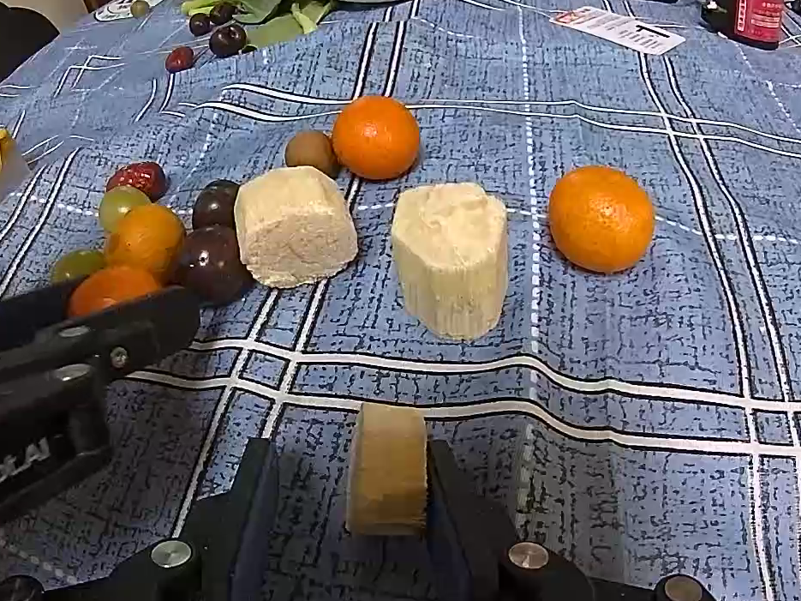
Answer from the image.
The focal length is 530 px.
### Is the pale peeled chunk at (447, 234) too wide to fit in the gripper, which opens to 8 centimeters? (Y/N)
N

### With respect to the dark fruit at (210, 265), what is the relative position of the blue plaid cloth at (786, 412) along the camera's left/right, up/down and forward/back axes? In cm, please.
Right: 17.1 centimeters, then down: 4.4 centimeters, then back: 5.9 centimeters

### vertically in the picture, does the blue plaid cloth at (786, 412) go down or up to reach the orange at (600, 207)?
Up

### Which way, left or right, should the blue plaid cloth at (786, 412) be dragged across the image to reach the orange at (600, 207)?
Left

